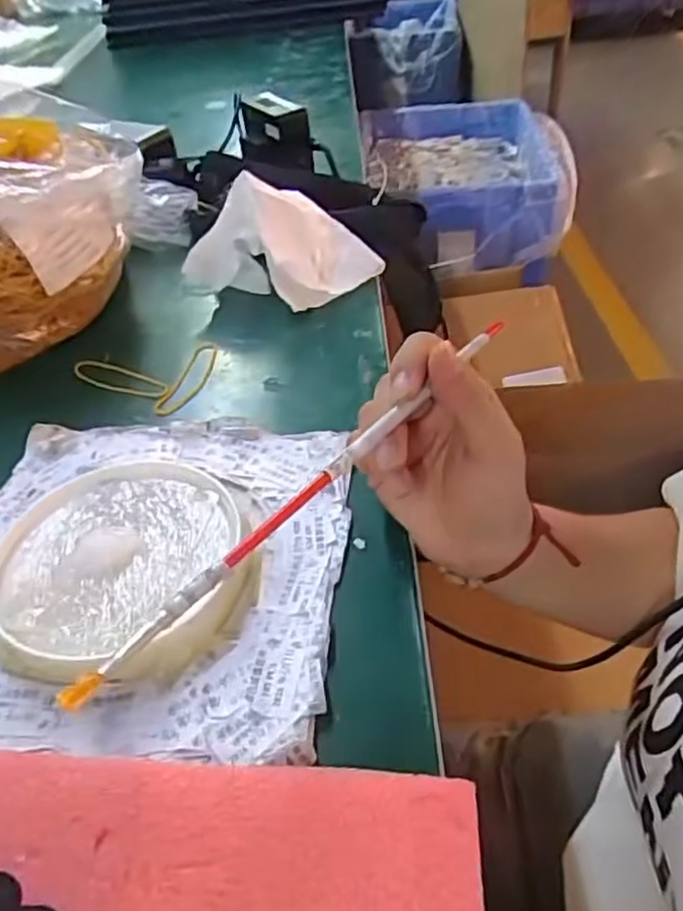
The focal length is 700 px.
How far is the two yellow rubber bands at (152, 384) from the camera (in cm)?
48.0
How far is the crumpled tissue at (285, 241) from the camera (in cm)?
52.0
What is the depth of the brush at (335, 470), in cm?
27.0
